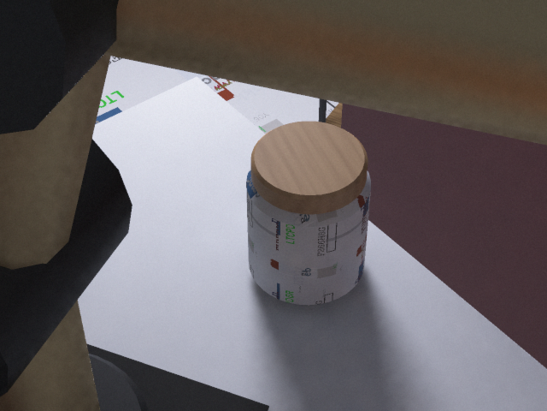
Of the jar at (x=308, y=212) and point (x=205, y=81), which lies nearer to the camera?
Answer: The jar at (x=308, y=212).
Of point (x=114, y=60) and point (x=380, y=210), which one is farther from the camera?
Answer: Point (x=114, y=60).
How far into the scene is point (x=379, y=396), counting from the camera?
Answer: 60.4 cm.
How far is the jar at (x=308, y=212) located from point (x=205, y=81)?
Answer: 127.8 cm.
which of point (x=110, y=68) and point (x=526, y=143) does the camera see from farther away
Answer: Point (x=110, y=68).
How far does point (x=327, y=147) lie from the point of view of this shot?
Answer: 61.4 cm.
